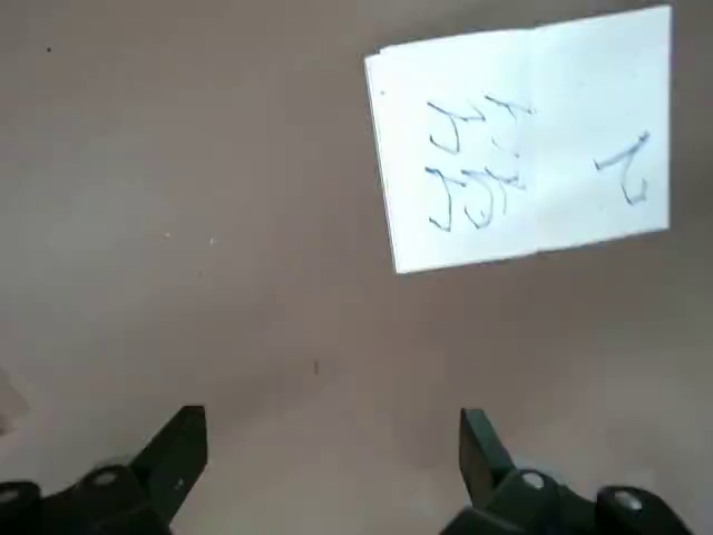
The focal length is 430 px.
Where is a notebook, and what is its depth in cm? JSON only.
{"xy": [524, 138], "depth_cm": 41.1}
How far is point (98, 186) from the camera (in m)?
0.426
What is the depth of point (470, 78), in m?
0.397
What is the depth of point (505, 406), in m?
0.489
